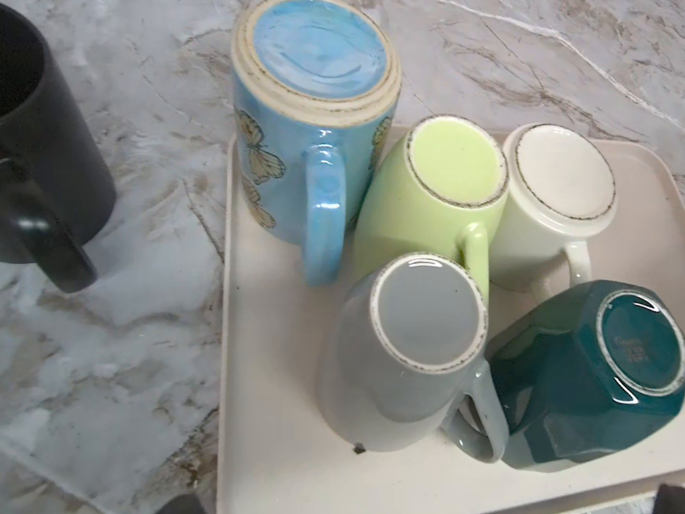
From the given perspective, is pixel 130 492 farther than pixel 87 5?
No

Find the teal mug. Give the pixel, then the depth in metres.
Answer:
(591, 375), 0.176 metres

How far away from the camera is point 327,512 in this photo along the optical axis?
240mm

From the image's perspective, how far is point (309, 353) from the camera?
0.276 m

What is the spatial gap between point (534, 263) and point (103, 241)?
26.1 centimetres

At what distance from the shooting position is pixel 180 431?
256 mm

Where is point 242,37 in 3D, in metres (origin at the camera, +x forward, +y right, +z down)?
(0.221, -0.043, -0.094)

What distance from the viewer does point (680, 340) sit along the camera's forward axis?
0.592 ft

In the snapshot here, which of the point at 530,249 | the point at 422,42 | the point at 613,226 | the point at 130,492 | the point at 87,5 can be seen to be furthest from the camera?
the point at 422,42

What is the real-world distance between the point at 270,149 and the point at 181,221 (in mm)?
99

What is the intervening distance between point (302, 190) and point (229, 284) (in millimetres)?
72

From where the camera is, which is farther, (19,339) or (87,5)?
(87,5)

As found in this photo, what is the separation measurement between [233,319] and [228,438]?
0.203 ft

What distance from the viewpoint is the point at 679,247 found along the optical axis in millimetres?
344

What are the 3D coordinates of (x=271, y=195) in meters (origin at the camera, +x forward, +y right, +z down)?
(0.269, -0.037, -0.032)

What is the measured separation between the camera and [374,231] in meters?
0.245

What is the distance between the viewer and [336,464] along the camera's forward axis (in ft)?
0.822

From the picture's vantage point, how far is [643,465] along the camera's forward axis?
0.863 feet
